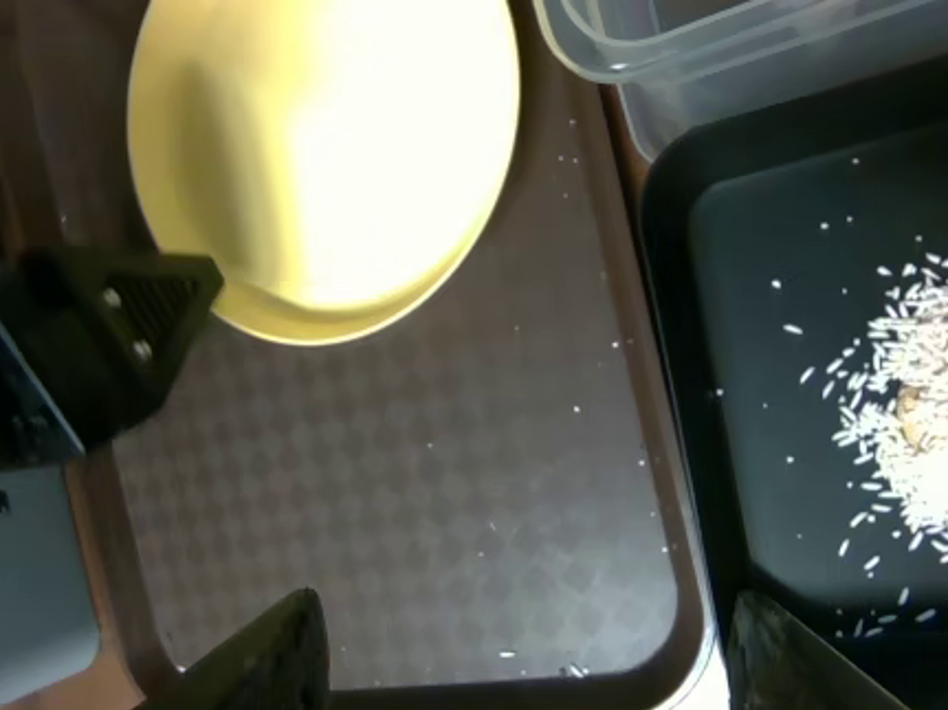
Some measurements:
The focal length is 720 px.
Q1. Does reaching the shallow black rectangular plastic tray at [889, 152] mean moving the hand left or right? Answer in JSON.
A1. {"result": "right"}

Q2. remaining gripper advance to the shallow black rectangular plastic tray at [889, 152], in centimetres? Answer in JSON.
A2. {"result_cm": 16.8}

